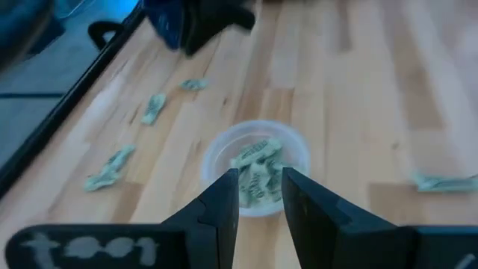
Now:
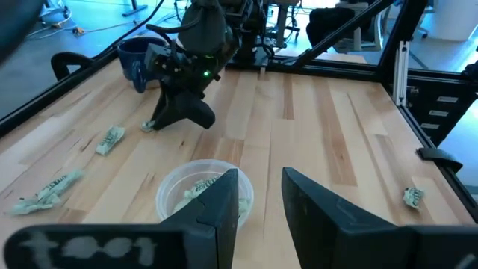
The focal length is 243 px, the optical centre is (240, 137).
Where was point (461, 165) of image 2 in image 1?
out of view
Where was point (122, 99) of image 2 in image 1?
[158, 61]
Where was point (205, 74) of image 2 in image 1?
moved
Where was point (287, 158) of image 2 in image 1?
[349, 103]
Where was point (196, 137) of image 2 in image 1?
[239, 92]
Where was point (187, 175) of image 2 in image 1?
[231, 142]
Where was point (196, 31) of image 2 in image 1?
moved
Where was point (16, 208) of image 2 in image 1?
[87, 185]
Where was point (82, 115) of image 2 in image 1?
[125, 85]
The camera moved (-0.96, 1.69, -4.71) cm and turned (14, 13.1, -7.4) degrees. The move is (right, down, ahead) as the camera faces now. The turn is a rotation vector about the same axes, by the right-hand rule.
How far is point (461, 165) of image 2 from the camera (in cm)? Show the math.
In image 1: out of view, so can't triangulate
Depth ~ 39.4 cm
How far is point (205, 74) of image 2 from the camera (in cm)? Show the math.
In image 1: it moved, so can't triangulate
Depth ~ 38.8 cm
